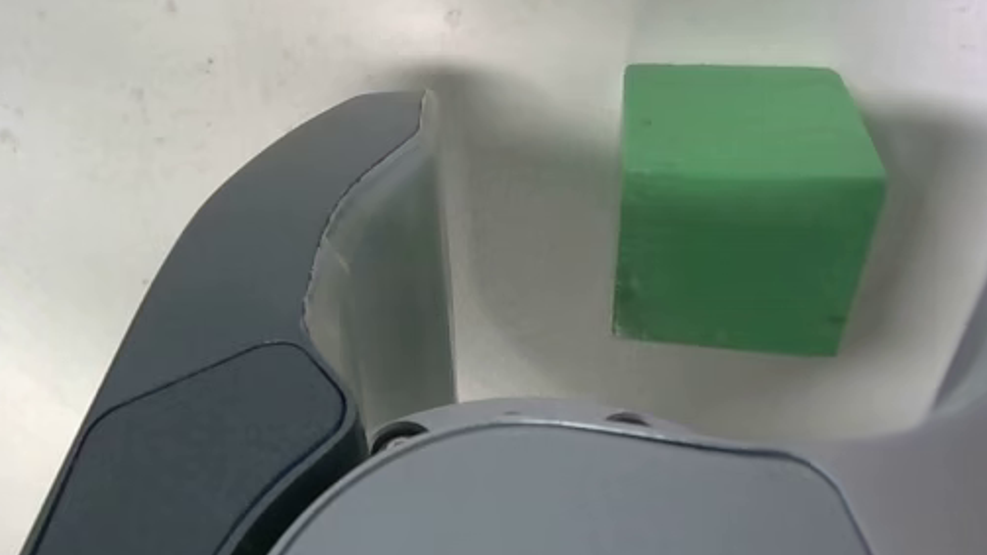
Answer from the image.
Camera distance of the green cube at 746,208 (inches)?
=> 4.9
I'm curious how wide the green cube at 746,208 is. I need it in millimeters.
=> 40
